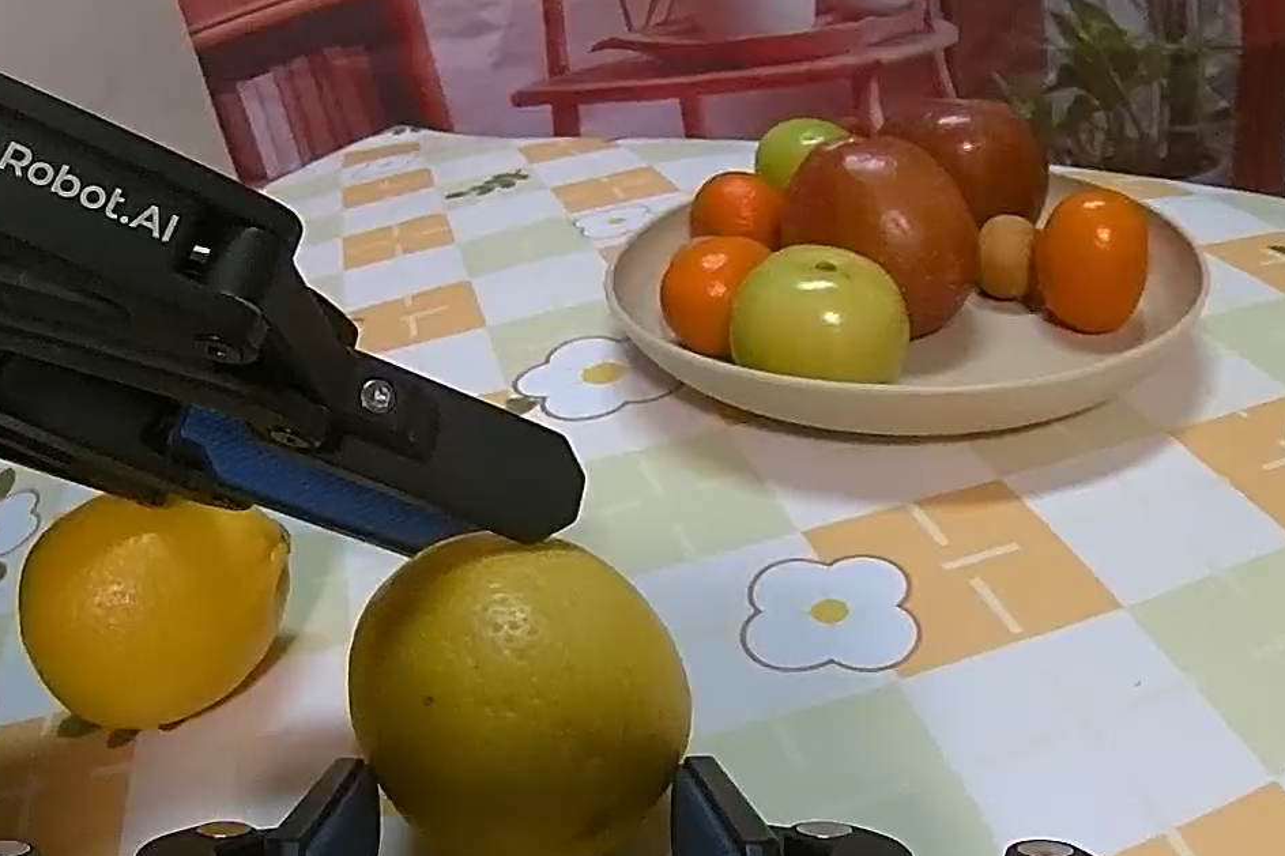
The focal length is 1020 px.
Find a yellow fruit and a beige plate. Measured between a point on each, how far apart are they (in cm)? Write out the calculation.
Yellow fruit: pixel (522, 700), depth: about 12.9 cm
Beige plate: pixel (1006, 343), depth: about 27.9 cm
Difference in the image plane: about 16.7 cm
Depth difference = 27.9 - 12.9 = 15.0 cm
Straight-line distance = sqrt(difference in the image plane^2 + depth difference^2) = sqrt(16.7^2 + 15.0^2) = 22.4 cm
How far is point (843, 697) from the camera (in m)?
0.193
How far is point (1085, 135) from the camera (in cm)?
93.9
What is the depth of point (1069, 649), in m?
0.186
